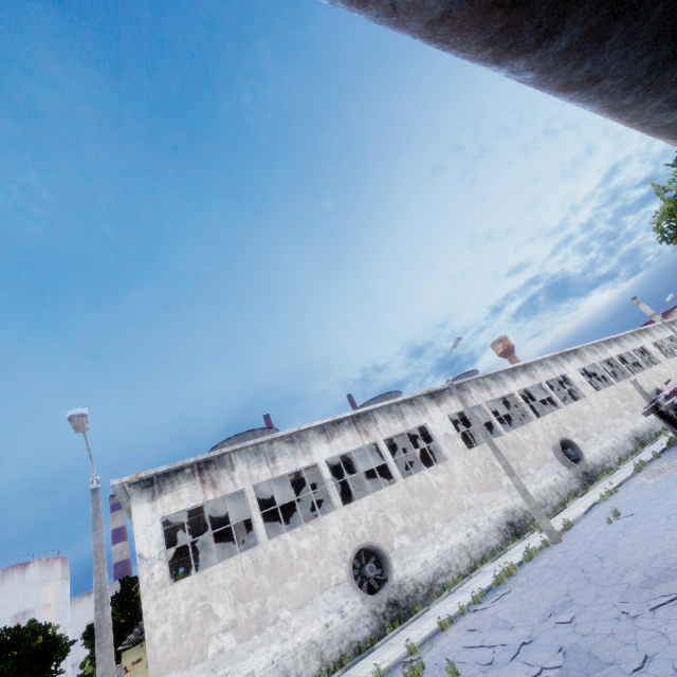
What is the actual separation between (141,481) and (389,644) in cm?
1257

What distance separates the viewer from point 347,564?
15930 mm

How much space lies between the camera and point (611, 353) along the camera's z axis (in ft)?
121

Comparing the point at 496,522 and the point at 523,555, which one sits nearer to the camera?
the point at 523,555

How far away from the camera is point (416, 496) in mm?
19266

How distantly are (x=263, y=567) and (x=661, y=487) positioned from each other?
18.4 metres

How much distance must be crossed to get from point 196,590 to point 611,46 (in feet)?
59.4

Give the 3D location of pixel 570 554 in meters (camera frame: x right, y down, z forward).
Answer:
(8.94, 8.33, 13.04)

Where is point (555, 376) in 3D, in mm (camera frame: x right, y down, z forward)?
(19878, 3434, 30953)

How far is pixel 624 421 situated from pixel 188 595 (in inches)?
1401

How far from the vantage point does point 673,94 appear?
1.68 meters

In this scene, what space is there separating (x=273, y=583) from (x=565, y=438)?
22.6m

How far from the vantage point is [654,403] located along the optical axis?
22.7m

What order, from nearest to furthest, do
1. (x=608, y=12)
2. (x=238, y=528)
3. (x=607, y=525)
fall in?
(x=608, y=12)
(x=607, y=525)
(x=238, y=528)

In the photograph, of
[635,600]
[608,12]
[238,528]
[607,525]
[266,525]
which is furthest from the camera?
[266,525]

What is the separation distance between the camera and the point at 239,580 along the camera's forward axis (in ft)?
47.1

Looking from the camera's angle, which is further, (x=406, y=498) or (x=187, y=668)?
(x=406, y=498)

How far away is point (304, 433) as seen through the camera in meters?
19.5

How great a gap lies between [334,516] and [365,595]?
11.4 feet

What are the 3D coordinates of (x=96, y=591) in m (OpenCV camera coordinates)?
(-6.84, 7.17, 9.58)

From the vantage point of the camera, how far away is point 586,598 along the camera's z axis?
9.23 metres

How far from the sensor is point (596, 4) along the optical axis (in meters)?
1.13

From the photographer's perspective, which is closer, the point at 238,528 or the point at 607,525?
the point at 607,525
